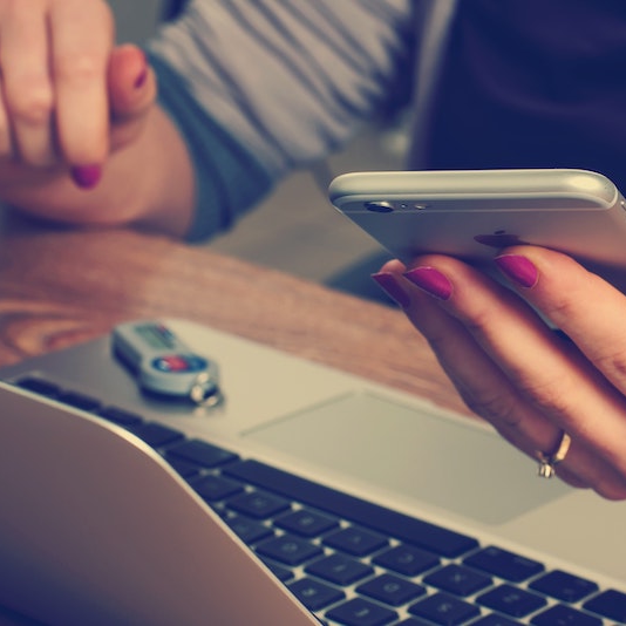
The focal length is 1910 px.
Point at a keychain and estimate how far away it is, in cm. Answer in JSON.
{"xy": [165, 362], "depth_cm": 57.7}
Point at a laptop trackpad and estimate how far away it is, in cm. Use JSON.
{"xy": [414, 456], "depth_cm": 55.6}
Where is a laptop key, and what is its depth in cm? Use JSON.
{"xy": [355, 509], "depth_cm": 50.5}
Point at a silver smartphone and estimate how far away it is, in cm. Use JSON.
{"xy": [512, 222], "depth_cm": 43.2}
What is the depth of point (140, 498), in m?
0.40
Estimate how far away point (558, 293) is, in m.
0.45
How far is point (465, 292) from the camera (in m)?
0.47
